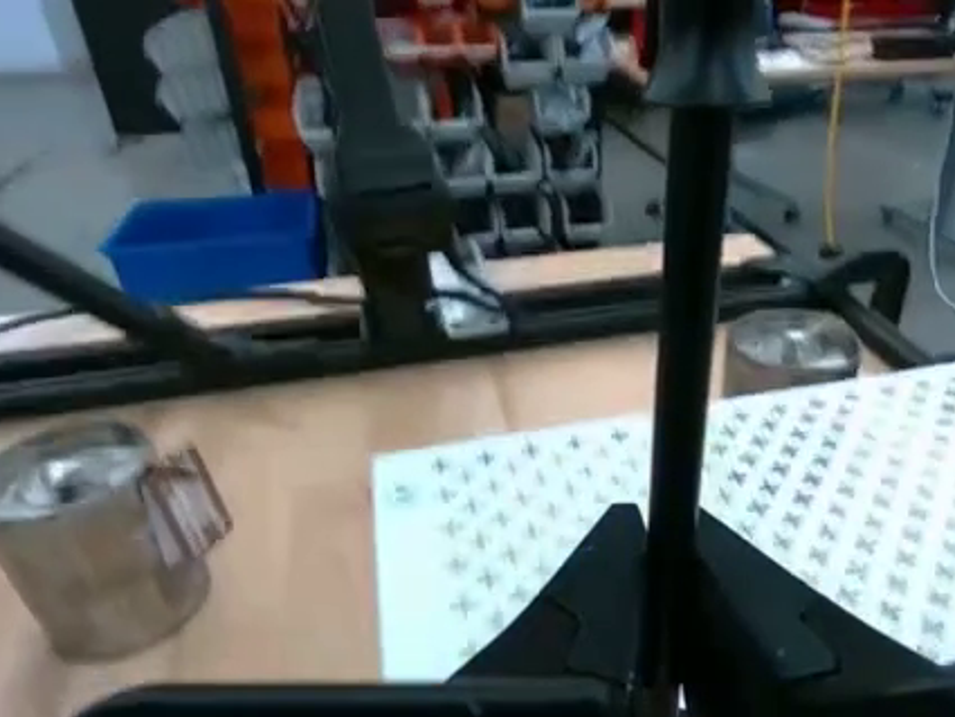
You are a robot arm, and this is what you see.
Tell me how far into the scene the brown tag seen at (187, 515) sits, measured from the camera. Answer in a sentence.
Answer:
The brown tag seen at (187, 515) has a depth from the camera of 34.9 cm.
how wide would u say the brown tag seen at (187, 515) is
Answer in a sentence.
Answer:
The width across the brown tag seen at (187, 515) works out to 3.4 cm.
